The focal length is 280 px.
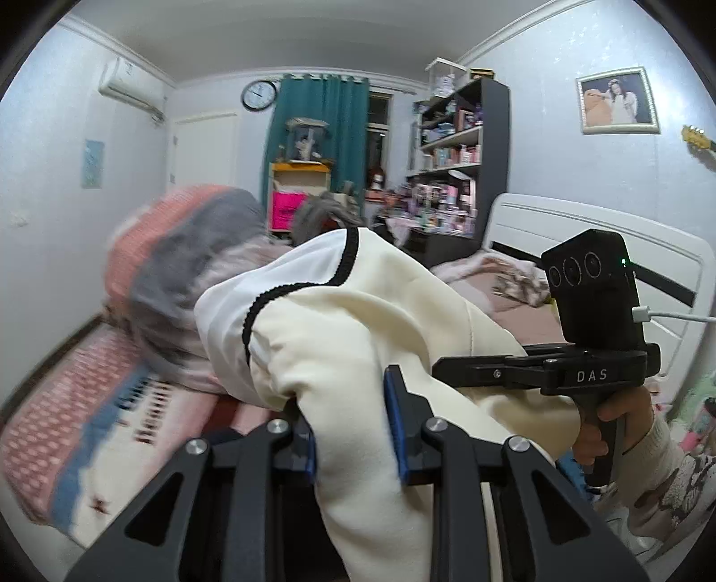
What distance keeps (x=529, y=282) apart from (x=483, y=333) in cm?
109.5

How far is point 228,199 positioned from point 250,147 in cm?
262.6

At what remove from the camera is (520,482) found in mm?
52

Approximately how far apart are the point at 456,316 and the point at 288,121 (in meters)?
3.158

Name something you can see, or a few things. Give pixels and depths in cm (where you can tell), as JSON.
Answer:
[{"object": "cream garment", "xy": [358, 323]}, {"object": "white headboard", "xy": [581, 215], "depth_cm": 93.3}]

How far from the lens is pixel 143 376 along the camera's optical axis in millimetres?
544

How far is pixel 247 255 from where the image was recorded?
621mm

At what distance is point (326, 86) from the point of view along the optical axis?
244.6 cm

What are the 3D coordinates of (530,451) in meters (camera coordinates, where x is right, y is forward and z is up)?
(0.053, 0.063, -0.045)

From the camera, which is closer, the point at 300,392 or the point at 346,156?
the point at 300,392

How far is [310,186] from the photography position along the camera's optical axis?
2.815 m

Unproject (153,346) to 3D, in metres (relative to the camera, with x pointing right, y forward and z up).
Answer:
(-0.529, 0.565, -0.114)

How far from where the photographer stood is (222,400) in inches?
21.38

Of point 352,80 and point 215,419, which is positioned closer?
point 215,419

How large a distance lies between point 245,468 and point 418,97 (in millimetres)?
3818

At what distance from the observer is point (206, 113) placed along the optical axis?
2.376 m

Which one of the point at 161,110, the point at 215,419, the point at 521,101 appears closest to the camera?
the point at 215,419

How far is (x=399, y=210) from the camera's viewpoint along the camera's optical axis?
117.37 inches
